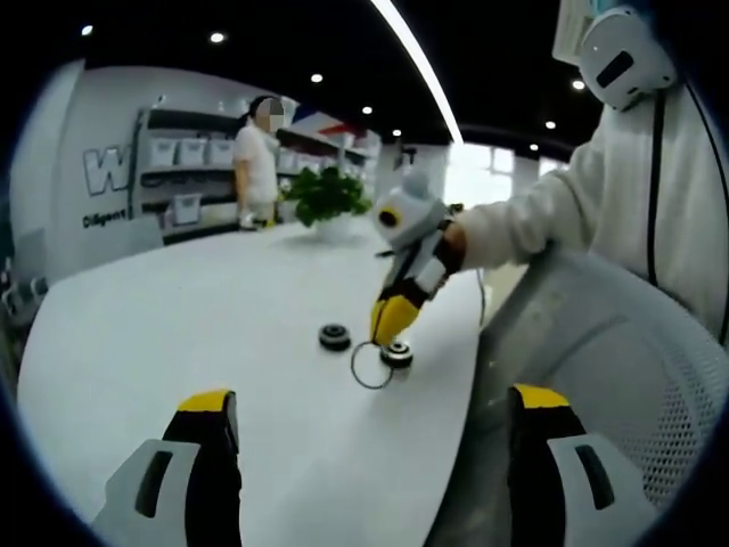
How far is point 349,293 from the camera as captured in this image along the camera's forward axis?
0.492m

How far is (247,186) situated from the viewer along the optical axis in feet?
3.967

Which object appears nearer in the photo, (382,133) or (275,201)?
(275,201)

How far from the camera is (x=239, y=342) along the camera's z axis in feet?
0.965

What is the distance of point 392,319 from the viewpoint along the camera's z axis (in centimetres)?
21.8

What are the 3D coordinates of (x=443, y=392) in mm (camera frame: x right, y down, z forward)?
(84, 127, 244)

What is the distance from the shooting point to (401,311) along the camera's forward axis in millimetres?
218

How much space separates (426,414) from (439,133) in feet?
18.874

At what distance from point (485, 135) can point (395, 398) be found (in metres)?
5.695

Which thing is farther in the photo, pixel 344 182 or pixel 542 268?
pixel 344 182

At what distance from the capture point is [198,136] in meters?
1.757

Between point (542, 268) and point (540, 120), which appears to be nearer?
point (542, 268)

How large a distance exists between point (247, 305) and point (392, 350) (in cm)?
27.5

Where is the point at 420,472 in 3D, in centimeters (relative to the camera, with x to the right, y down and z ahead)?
(4.2, 15.8, 14.9)

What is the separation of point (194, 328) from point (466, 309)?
0.494m

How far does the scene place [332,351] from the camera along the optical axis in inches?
12.02

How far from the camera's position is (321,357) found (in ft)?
0.960

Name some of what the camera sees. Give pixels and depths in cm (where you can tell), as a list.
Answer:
- person [256, 149]: 117.6 cm
- ring [373, 367]
